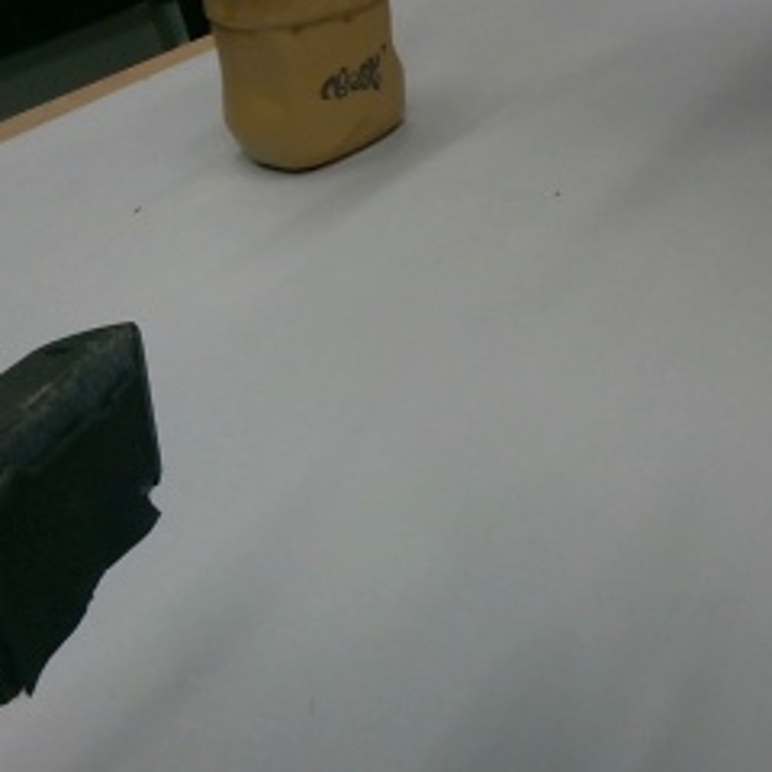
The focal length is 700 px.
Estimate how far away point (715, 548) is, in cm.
15.5
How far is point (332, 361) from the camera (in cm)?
21.7
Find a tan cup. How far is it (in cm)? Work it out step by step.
Location: (313, 78)
Endpoints: (223, 86), (403, 86)
Apparent span = 403 - 223 = 180 px
Actual span ≈ 7.9 cm
Distance from the camera = focal length × actual span / apparent span = 700 × 7.9 / 180 = 30.7 cm
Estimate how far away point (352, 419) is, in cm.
19.7
